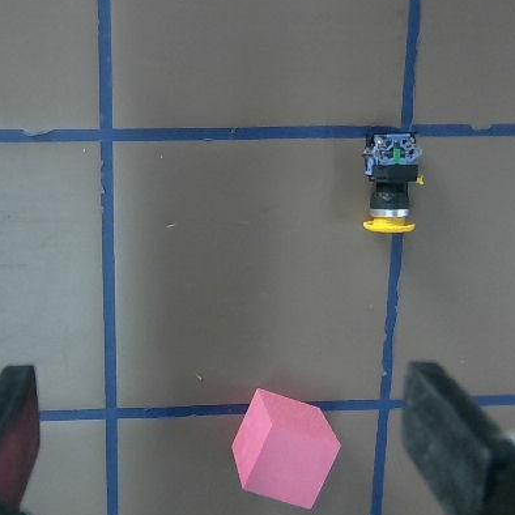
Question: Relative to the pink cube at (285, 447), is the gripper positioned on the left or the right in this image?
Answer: Left.

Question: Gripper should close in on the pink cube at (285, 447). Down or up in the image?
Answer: Down.

